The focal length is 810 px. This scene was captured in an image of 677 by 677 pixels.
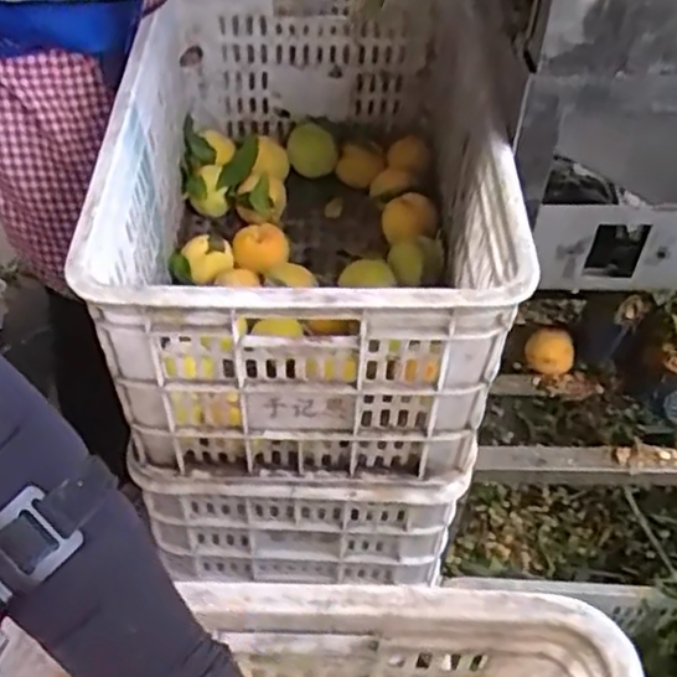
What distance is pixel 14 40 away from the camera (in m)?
0.79

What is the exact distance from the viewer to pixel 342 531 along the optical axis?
86.5 centimetres

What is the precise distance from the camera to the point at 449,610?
0.45 metres

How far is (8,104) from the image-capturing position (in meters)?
0.82

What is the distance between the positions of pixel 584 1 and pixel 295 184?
1.631 feet

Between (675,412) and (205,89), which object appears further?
(675,412)

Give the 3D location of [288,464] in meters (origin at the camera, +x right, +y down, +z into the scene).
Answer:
(-0.050, 0.125, 0.794)

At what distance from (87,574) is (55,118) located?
0.62 meters

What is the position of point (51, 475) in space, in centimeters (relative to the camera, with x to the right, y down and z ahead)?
(-13.0, 6.2, 35.8)

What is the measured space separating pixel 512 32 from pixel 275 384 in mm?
361

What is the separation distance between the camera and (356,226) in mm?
1051

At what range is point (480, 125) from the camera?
782 mm

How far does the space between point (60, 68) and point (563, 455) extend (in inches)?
32.43

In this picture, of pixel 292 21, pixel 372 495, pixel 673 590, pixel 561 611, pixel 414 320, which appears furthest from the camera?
pixel 673 590

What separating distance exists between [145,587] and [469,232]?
20.63 inches

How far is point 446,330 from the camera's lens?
634 mm

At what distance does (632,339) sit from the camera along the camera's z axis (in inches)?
45.92

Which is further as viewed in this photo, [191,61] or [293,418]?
[191,61]

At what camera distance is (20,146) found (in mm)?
857

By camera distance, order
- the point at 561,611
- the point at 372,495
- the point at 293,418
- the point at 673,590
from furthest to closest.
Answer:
the point at 673,590, the point at 372,495, the point at 293,418, the point at 561,611

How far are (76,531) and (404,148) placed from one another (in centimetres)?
81.4

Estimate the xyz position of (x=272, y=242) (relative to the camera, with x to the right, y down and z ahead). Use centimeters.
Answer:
(-7.8, -11.2, 94.0)

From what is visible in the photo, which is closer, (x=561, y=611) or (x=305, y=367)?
(x=561, y=611)
